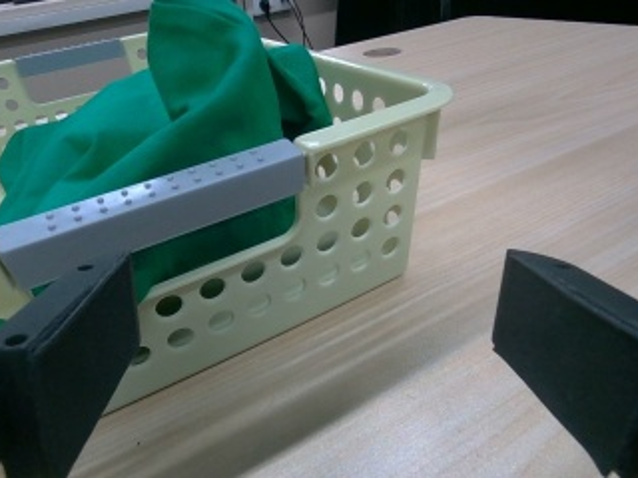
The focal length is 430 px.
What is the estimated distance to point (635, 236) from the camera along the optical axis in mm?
216

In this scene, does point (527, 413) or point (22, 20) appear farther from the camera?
point (22, 20)

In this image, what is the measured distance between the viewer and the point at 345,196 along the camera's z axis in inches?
5.98

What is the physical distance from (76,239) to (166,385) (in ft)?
0.26

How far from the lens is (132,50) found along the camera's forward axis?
33.1 centimetres

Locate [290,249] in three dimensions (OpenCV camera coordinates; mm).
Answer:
(-11, 4, 154)

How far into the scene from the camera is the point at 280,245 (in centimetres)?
14.6

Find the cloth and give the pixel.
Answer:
(198, 98)

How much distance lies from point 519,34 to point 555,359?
0.61 metres

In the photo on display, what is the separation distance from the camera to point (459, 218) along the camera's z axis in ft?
0.78

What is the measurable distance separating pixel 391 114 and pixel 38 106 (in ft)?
0.99

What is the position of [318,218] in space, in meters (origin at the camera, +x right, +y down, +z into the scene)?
(-0.001, -0.007, 0.149)

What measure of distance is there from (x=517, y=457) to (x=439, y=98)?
113 mm

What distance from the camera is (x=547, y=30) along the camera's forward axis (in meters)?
0.58

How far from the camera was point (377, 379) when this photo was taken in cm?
15.5

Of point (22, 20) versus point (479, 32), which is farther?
point (22, 20)

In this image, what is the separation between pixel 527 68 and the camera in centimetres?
45.0

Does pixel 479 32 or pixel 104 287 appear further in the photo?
pixel 479 32
